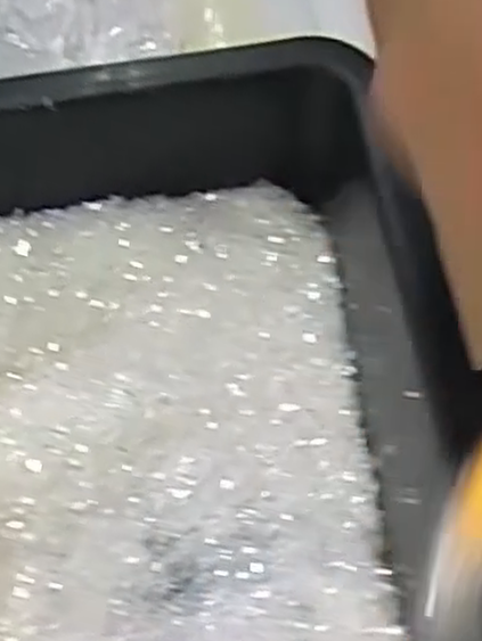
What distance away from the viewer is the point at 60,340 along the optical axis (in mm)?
284

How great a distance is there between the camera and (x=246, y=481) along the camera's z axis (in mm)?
273

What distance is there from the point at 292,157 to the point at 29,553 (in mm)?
154

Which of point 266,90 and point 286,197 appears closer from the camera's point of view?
point 266,90

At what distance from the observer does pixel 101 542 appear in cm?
26.8

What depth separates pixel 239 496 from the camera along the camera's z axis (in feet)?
0.90

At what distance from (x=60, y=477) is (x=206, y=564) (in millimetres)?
55

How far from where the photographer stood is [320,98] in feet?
0.87

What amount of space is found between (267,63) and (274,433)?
114 mm

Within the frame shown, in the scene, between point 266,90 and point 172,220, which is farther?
point 172,220

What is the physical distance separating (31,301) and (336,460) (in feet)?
0.37

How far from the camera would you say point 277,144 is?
0.930ft

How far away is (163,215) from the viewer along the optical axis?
287mm

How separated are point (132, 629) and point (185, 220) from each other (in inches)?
5.24

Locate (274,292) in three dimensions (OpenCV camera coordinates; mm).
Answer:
(11, -9, 284)

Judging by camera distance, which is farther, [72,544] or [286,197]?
[286,197]

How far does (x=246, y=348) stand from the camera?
11.14 inches

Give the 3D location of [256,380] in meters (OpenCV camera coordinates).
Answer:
(0.005, 0.020, 0.279)

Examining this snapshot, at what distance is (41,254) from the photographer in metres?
0.29

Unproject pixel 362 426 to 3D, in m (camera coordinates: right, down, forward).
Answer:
(0.039, 0.034, 0.275)
